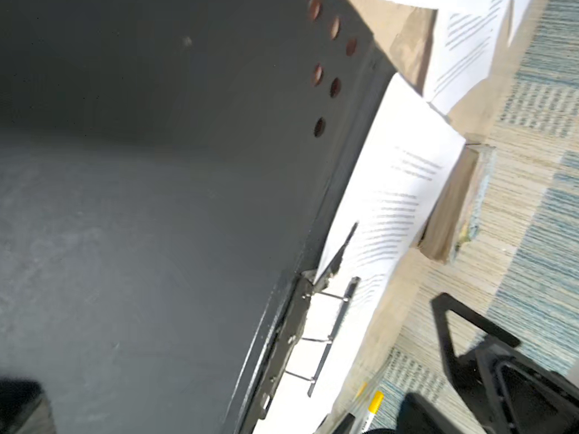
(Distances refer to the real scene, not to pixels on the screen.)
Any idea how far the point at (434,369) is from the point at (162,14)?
79.5cm
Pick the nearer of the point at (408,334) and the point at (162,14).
the point at (162,14)
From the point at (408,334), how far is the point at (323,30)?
72.6cm
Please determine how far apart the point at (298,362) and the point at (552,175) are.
60.6cm
